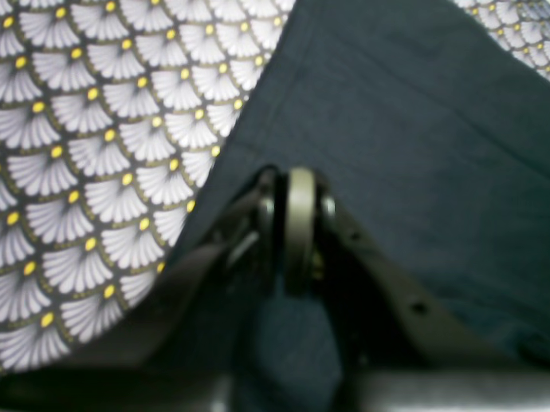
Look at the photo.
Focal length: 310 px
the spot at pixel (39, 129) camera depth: 172 mm
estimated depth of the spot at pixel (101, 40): 192 mm
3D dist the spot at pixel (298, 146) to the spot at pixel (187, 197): 82 mm
